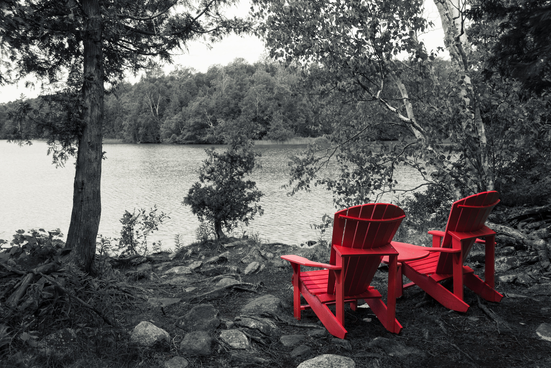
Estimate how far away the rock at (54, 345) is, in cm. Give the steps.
Edge pixels: (39, 352), (76, 335)
Physical size ~ 26.3 cm
Apparent size = sqrt((76 - 39)**2 + (352 - 335)**2) = 41 px
Focal length ~ 380 px
Distance = focal length * physical size / apparent size = 380 * 26.3 / 41 = 243.8 cm
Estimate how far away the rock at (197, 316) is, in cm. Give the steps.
Edge pixels: (174, 324), (219, 321)
Physical size ~ 37.2 cm
Apparent size = sqrt((219 - 174)**2 + (324 - 321)**2) = 45 px
Distance = focal length * physical size / apparent size = 380 * 37.2 / 45 = 314.1 cm
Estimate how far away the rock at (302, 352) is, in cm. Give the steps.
Edge pixels: (291, 352), (312, 352)
Physical size ~ 14.5 cm
Apparent size = 312 - 291 = 21 px
Distance = focal length * physical size / apparent size = 380 * 14.5 / 21 = 262.4 cm
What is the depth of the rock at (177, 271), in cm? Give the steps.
Edge pixels: (163, 273), (191, 272)
Physical size ~ 38.7 cm
Apparent size = sqrt((191 - 163)**2 + (273 - 272)**2) = 28 px
Distance = focal length * physical size / apparent size = 380 * 38.7 / 28 = 525.2 cm
